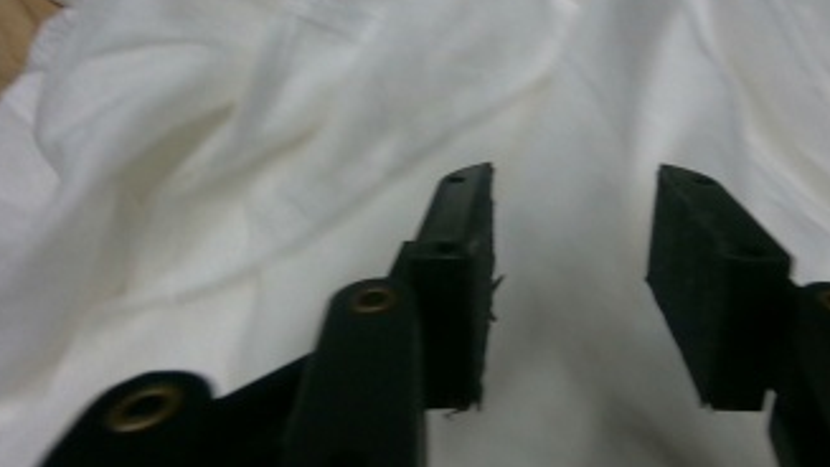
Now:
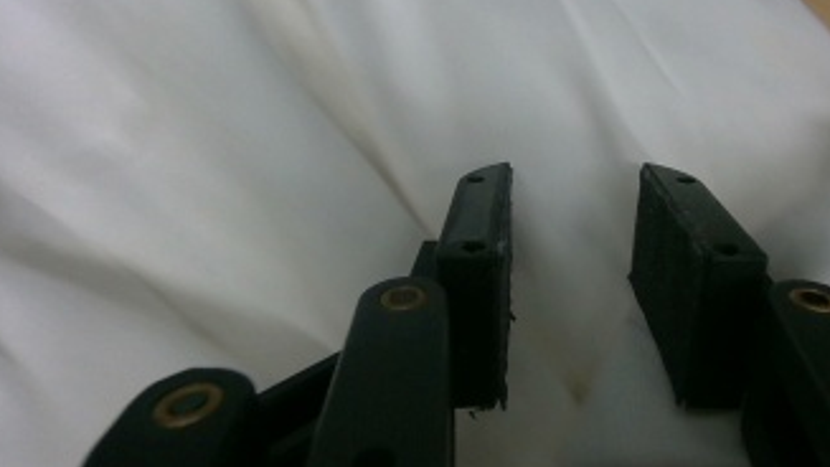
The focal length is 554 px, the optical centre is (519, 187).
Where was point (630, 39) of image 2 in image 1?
out of view
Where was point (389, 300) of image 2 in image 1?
on the gripper
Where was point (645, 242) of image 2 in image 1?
moved
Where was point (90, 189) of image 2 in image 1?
out of view
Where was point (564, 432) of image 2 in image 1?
out of view
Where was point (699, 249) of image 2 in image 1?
on the gripper
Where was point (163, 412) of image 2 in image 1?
on the gripper
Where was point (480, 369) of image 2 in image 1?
on the gripper
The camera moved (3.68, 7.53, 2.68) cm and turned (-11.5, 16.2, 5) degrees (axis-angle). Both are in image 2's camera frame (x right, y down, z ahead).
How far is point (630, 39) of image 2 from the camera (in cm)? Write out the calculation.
Same point in image 1: out of view, so can't triangulate
Depth by eye ≈ 17.8 cm
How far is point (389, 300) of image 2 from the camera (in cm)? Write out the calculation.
Same point in image 1: it moves with the camera, so can't triangulate
Depth by eye ≈ 7.5 cm
